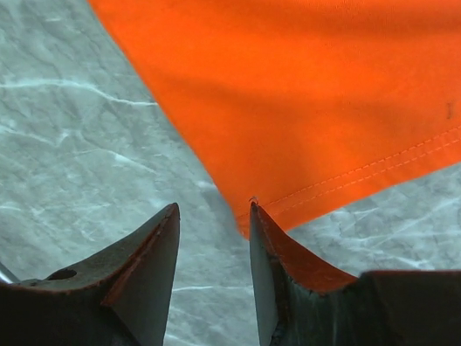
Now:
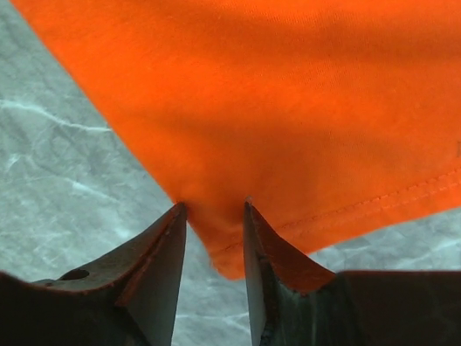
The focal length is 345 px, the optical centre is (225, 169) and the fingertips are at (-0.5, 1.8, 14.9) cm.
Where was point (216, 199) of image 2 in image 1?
[243, 165]
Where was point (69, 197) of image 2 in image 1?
[111, 169]
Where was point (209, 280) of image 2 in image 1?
[234, 248]
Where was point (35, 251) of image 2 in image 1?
[75, 224]
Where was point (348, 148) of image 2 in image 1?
[356, 113]
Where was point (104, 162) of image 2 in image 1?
[145, 135]
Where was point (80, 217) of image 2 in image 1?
[119, 189]
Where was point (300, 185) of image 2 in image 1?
[316, 149]
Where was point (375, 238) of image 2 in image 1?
[382, 199]
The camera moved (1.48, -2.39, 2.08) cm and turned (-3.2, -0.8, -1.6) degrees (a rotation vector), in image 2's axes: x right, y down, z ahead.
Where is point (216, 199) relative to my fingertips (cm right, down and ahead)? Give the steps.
Match in image 1: (243, 165)
Lens distortion: small
With the camera's turn undone = (243, 165) rotated by (3.2, 0.8, 1.6) degrees = (248, 146)
Shift in y = 146 − 199 = -53 px
Pixels from centre = 146 − 169 = -23 px
Depth = (focal length × move down − pixels from centre × move ahead) / shift = (345 × (-2.39) − (-23) × 2.08) / (-53) = (-824.55 − (-47.84)) / (-53) = -776.71 / (-53) = 14.7 cm
Right of the camera = (x − centre x) × depth / focal length = (216 − 225) × 14.7 / 345 = -0.4 cm
Down from the camera = (y − centre y) × depth / focal length = (199 − 169) × 14.7 / 345 = 1.3 cm
Offset = (right, down, depth) − fingertips = (-0.4, 1.3, 14.7) − (-0.5, 1.8, 14.9) = (0.1, -0.5, -0.2) cm
Would the fingertips close on that exact spot? yes
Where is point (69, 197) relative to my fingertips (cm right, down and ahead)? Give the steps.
Match in image 1: (111, 169)
Lens distortion: small
With the camera's turn undone = (111, 169) rotated by (3.2, 0.8, 1.6) degrees = (116, 147)
Shift in y = 147 − 197 = -50 px
Pixels from centre = 147 − 169 = -22 px
Depth = (focal length × move down − pixels from centre × move ahead) / shift = (345 × (-2.39) − (-22) × 2.08) / (-50) = (-824.55 − (-45.76)) / (-50) = -778.79 / (-50) = 15.6 cm
Right of the camera = (x − centre x) × depth / focal length = (69 − 225) × 15.6 / 345 = -7.1 cm
Down from the camera = (y − centre y) × depth / focal length = (197 − 169) × 15.6 / 345 = 1.3 cm
Offset = (right, down, depth) − fingertips = (-7.1, 1.3, 15.6) − (-0.5, 1.8, 14.9) = (-6.6, -0.5, 0.7) cm
Would the fingertips close on that exact spot? no
